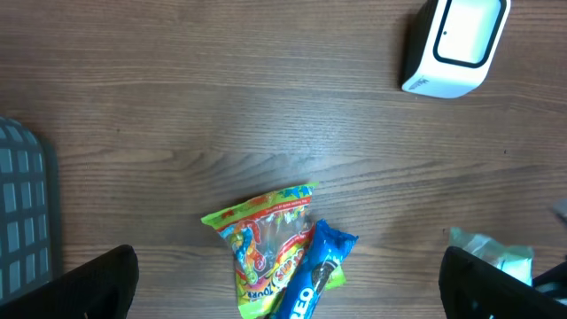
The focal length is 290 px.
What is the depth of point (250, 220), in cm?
32.4
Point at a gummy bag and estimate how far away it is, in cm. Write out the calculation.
Location: (264, 226)
Opposite edges: (257, 196), (288, 281)
Size in pixels = sqrt((288 - 257)^2 + (281 - 196)^2) = 90 px
Physical size ≈ 11.1 cm
Depth = focal length * physical size / size in pixels = 290 * 11.1 / 90 = 35.8 cm
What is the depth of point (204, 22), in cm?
38.5
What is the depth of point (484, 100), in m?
0.42
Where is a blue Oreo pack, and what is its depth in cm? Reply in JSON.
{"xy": [333, 243], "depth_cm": 34.1}
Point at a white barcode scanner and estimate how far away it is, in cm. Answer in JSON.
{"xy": [457, 27], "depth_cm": 33.9}
